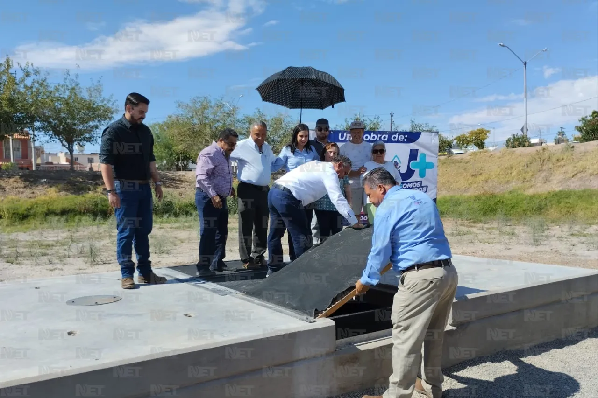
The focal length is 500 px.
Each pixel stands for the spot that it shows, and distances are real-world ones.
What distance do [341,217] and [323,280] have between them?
225 cm

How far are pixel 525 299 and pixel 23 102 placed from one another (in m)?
28.8

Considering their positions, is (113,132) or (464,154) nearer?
(113,132)

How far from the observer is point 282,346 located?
11.5 ft

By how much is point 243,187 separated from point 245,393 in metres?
3.25

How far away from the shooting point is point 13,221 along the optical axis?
19.7 metres

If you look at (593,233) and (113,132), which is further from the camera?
(593,233)

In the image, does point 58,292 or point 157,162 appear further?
point 157,162

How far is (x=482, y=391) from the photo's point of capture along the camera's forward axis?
4094 millimetres

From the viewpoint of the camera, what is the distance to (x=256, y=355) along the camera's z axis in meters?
3.36

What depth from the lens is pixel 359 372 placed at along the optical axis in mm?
3918

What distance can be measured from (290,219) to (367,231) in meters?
0.96

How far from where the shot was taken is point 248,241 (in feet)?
21.1

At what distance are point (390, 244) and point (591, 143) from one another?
34.5 m

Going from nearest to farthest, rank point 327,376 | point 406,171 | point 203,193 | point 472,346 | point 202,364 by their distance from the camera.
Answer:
point 202,364
point 327,376
point 472,346
point 203,193
point 406,171

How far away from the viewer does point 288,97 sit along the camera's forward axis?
7859 millimetres

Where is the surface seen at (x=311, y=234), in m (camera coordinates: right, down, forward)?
(0.16, 0.44, 6.15)

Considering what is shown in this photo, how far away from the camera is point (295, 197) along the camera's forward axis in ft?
17.7

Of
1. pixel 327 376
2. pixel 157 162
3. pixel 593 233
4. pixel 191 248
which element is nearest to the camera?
pixel 327 376

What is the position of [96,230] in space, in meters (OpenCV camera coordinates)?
(-6.69, 1.05, 16.69)

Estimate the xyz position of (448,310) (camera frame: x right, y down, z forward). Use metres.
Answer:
(1.09, 0.82, 3.67)

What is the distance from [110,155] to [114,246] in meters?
8.55

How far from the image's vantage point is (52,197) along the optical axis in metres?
23.4
